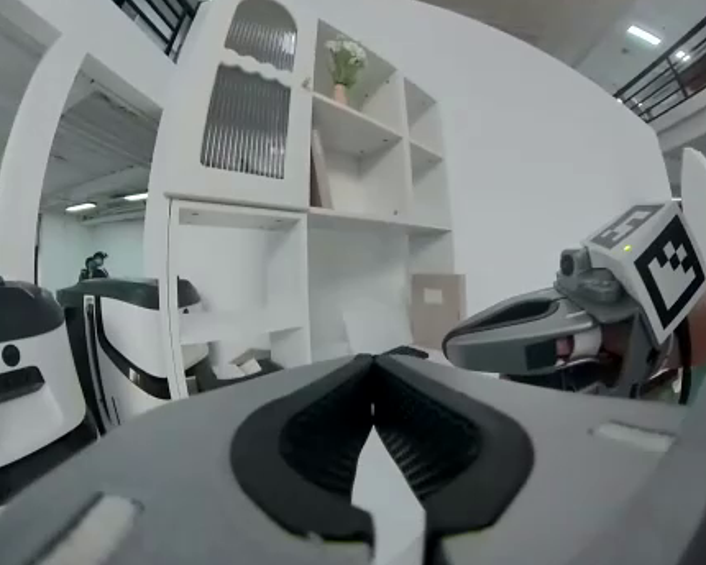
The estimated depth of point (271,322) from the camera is 54.0 cm.
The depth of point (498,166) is 102.2 cm.
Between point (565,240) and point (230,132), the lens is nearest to point (230,132).
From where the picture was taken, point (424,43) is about 106.9 cm away.
